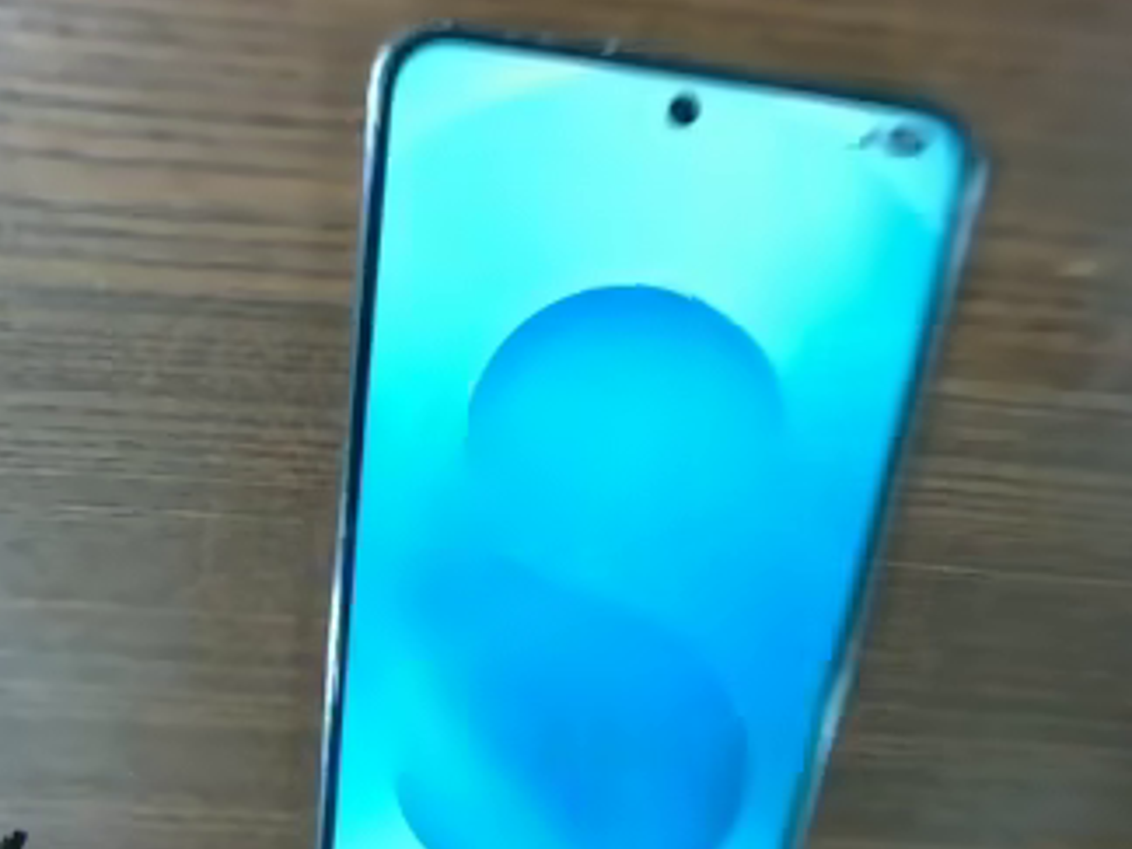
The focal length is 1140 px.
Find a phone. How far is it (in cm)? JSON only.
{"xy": [662, 232], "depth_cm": 13.4}
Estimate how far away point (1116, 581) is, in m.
0.162
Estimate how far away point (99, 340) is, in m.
0.145
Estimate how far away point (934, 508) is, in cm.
15.7
